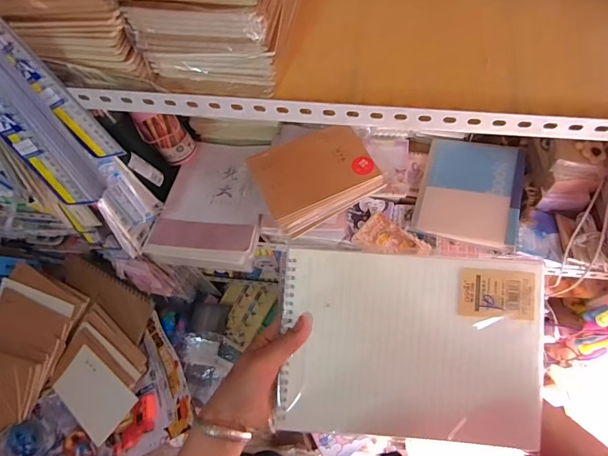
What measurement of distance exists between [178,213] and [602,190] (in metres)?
0.77

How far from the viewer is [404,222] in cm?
72.5

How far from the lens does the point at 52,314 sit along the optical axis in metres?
1.08

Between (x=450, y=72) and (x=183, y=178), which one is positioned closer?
(x=450, y=72)

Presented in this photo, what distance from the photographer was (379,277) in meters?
0.37

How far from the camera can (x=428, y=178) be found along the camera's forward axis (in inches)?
30.04

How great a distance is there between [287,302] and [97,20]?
0.34m

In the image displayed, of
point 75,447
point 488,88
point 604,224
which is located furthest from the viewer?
point 75,447

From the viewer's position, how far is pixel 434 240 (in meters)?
0.70

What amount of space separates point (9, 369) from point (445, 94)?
1182 millimetres

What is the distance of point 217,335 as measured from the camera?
1.04 meters

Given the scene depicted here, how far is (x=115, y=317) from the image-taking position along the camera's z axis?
1064mm

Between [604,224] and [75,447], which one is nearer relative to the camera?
[604,224]

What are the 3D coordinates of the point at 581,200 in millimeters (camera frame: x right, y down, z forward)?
(514, -50, 673)

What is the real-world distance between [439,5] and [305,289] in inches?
15.66

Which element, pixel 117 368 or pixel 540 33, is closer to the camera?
pixel 540 33

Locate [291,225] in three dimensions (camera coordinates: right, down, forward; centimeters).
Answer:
(-1.8, -0.4, 64.9)

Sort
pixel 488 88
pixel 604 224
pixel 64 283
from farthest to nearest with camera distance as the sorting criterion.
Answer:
pixel 64 283
pixel 604 224
pixel 488 88

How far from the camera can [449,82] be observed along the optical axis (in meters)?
0.43

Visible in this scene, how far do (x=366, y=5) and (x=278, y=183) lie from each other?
1.006 ft

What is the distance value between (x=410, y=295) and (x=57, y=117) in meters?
0.44

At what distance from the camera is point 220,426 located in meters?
0.36

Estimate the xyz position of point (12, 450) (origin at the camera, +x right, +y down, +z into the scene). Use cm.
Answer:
(-69.8, 53.5, 98.2)
